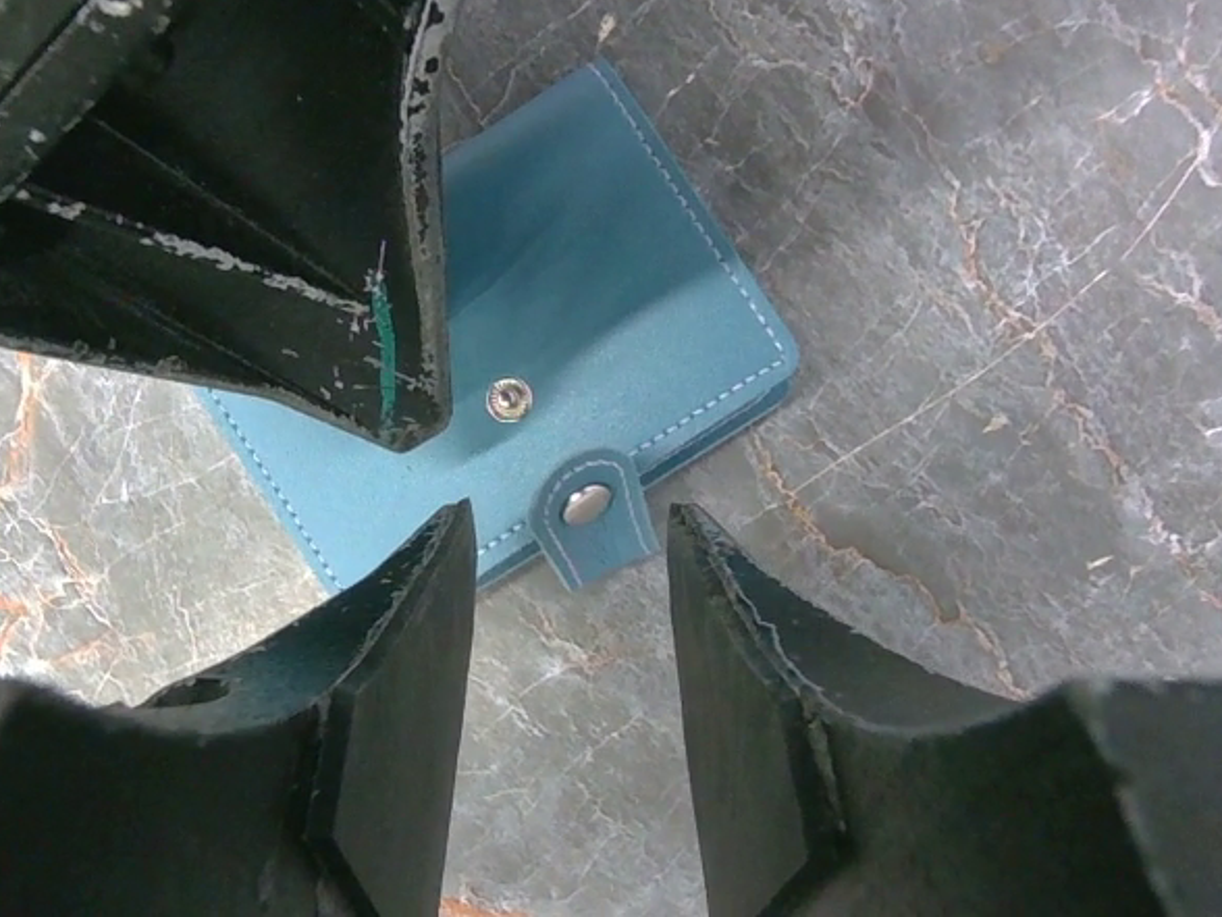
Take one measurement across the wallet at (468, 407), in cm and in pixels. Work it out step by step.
True span ≈ 10.4 cm
Edge pixels: (287, 529), (724, 237)
Span in the image = sqrt((724 - 287)^2 + (529 - 237)^2) = 526 px
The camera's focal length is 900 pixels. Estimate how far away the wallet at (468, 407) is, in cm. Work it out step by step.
Distance from the camera = focal length * true span / span in the image = 900 * 10.4 / 526 = 17.8 cm
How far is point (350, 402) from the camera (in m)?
0.14
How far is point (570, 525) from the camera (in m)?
0.18
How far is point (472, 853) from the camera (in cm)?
20.5
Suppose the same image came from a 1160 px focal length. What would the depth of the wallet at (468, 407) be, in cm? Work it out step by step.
Distance from the camera = focal length * true span / span in the image = 1160 * 10.4 / 526 = 22.9 cm
